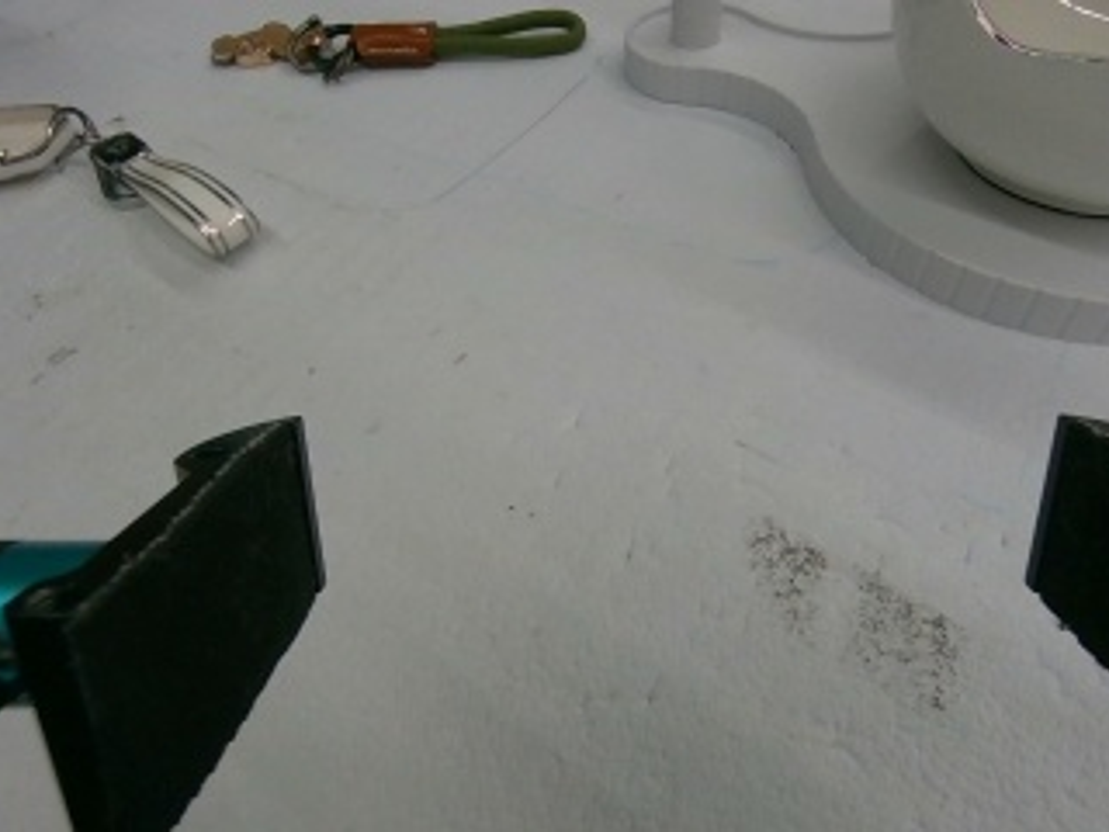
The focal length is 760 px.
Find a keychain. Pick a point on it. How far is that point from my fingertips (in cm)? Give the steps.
Where the fingertips would meet: at (651, 459), depth ≈ 11.2 cm
Keychain: at (324, 46), depth ≈ 33.7 cm
Forward = object depth - fingertip depth = 33.7 - 11.2 = 22.5 cm
Right of the fingertips ≈ -12.9 cm
Down from the fingertips ≈ -17.2 cm
Total distance = √(forward² + right² + down²) = √(22.5² + (-12.9)² + (-17.2)²) = 31.1 cm
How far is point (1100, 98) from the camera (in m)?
0.177
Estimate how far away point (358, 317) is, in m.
0.236
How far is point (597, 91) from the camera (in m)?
0.312
